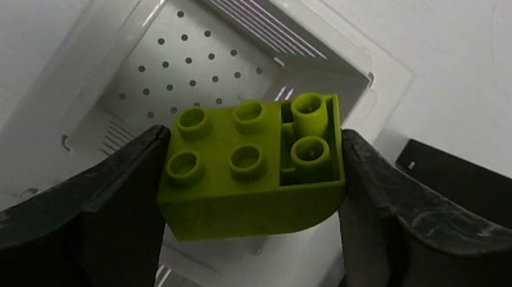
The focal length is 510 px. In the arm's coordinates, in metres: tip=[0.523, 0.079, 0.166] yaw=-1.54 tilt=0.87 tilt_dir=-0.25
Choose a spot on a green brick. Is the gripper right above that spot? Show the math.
Green brick: at (253, 168)
Going straight down, the gripper lands at: (253, 139)
Gap right in the picture ≈ -0.007 m
Gap up in the picture ≈ -0.003 m
Picture right, in the arm's axes = (cos(yaw), sin(yaw)) = (cos(-1.54), sin(-1.54)) = (0.031, -1.000)
Picture up, in the arm's axes = (-sin(yaw), cos(yaw)) = (1.000, 0.031)
Move = gap right × picture right + gap up × picture up = -0.007 × (0.031, -1.000) + (-0.003) × (1.000, 0.031) = (-0.003, 0.007) m
New position = tip + move = (0.523, 0.079) + (-0.003, 0.007) = (0.520, 0.086) m
Length of the move = √((-0.003)² + 0.007²) = 0.008 m
Lined up (within 0.02 m)? 0.008 < 0.02, so yes
